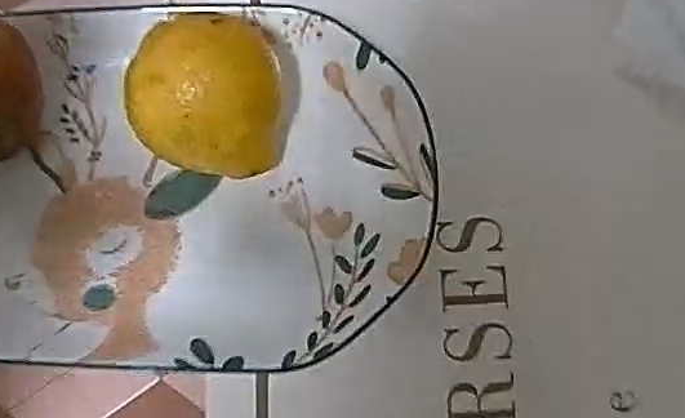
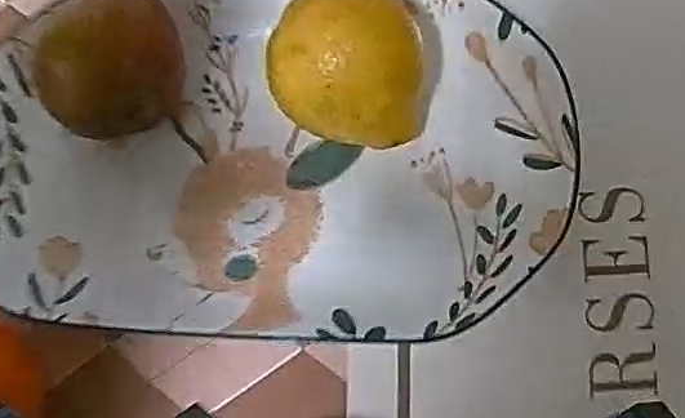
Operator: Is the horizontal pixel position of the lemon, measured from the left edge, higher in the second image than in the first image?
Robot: yes
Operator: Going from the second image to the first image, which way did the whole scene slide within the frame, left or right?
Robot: left
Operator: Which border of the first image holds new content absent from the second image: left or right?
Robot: right
